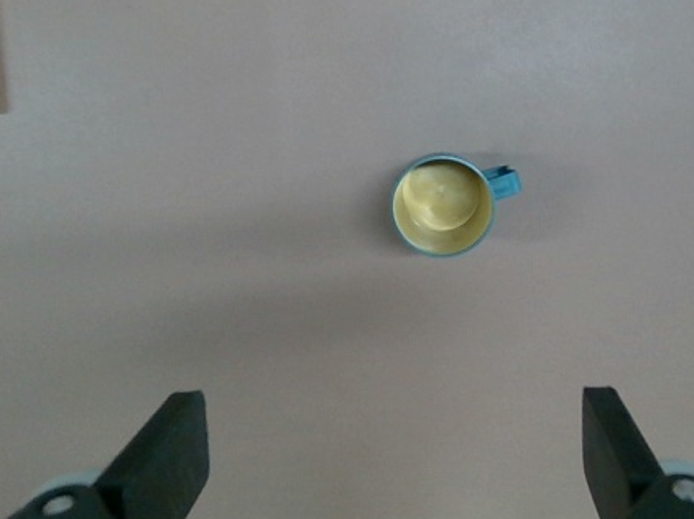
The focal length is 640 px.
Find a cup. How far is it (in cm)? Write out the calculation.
Pixel: (443, 199)
Opposite edges: (411, 247), (474, 165)
Span in the image = sqrt((474 - 411)**2 + (247 - 165)**2) = 103 px
True span ~ 9.2 cm
Distance from the camera = focal length * true span / span in the image = 640 * 9.2 / 103 = 57.2 cm
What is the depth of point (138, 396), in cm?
61.1
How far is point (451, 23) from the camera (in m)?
0.582
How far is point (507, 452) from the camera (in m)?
0.616
